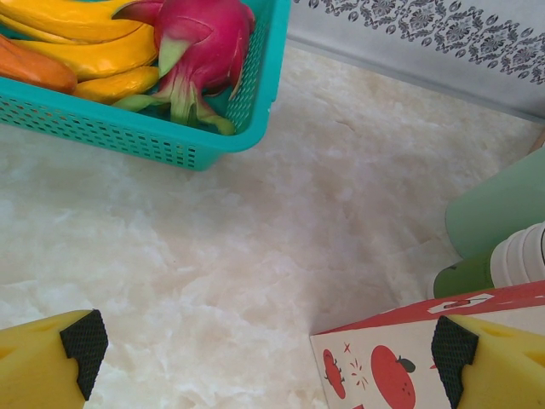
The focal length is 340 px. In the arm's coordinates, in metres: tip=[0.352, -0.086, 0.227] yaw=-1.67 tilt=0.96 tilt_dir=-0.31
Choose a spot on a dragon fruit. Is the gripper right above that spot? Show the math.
Dragon fruit: pixel (200, 43)
Spot straight below the gripper: (192, 359)
Gap right in the picture ~ -0.032 m (measured parallel to the ground, though from here the point appears right of the landing spot)
Gap up in the picture ~ 0.259 m
Picture right, in the arm's axes = (cos(yaw), sin(yaw)) = (cos(-1.67), sin(-1.67)) = (-0.099, -0.995)
Picture up, in the arm's axes = (-sin(yaw), cos(yaw)) = (0.995, -0.099)
Move = gap right * picture right + gap up * picture up = -0.032 * (-0.099, -0.995) + 0.259 * (0.995, -0.099) = (0.261, 0.006) m
Target = tip + move = (0.352, -0.086) + (0.261, 0.006) = (0.613, -0.080) m
Length of the move = sqrt(0.261**2 + 0.006**2) = 0.261 m
Lined up (within 0.02 m)? 0.261 >= 0.02, so no
